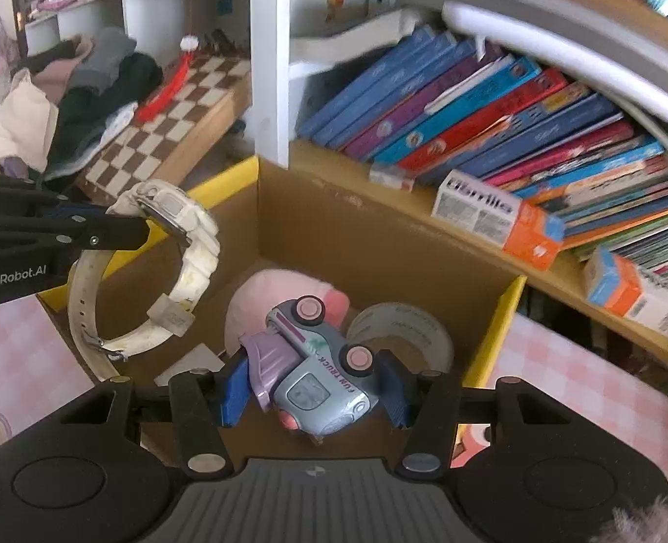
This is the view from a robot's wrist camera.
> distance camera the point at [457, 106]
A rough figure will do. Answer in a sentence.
It's 350 mm away.
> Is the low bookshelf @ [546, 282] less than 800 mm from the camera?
Yes.
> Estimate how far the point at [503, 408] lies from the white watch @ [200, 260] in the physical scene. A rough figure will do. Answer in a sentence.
That's roughly 127 mm.
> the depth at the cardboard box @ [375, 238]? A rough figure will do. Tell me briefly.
About 274 mm from the camera.
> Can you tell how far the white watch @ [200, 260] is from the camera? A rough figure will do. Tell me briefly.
149 mm or so.
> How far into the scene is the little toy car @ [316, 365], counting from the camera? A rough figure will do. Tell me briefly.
Roughly 126 mm.
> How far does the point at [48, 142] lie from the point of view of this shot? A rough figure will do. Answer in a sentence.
I'd estimate 355 mm.
